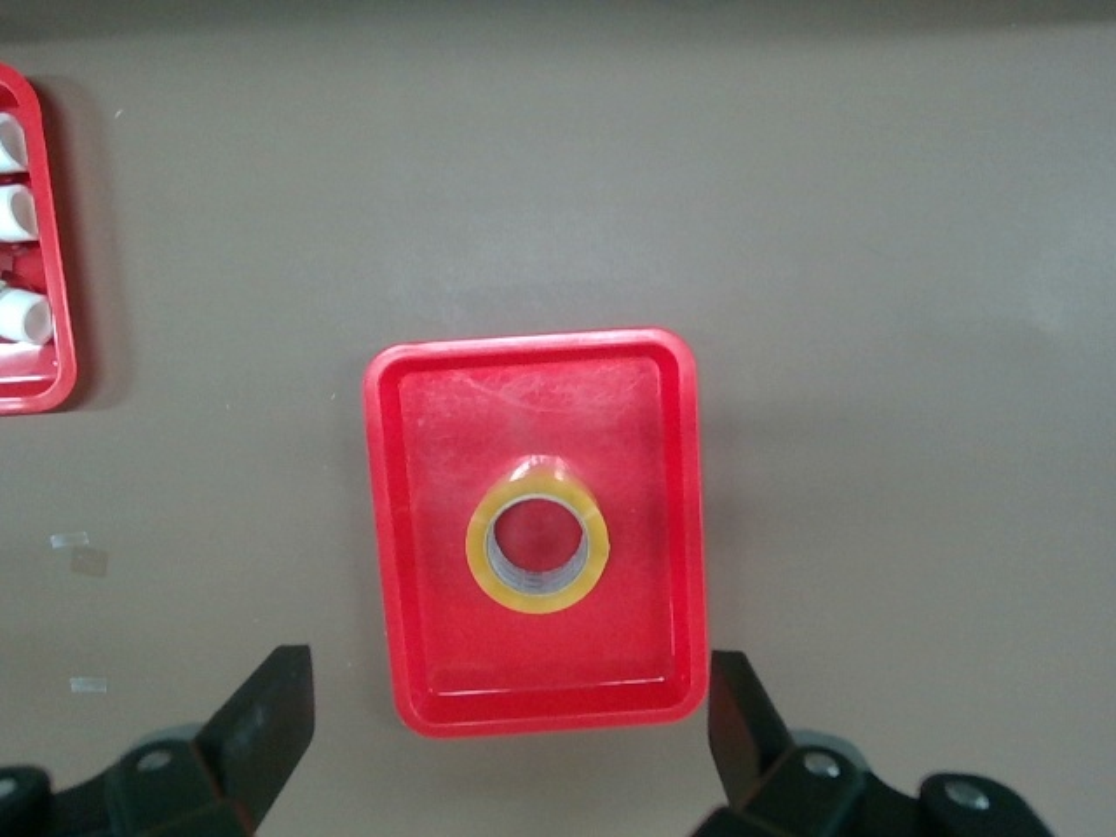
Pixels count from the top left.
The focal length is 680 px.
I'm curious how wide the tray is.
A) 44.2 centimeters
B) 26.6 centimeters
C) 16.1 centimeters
B

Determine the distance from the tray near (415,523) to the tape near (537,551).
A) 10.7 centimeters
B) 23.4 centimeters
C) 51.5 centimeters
A

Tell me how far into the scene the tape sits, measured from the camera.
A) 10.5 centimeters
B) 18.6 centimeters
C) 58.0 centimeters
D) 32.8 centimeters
C

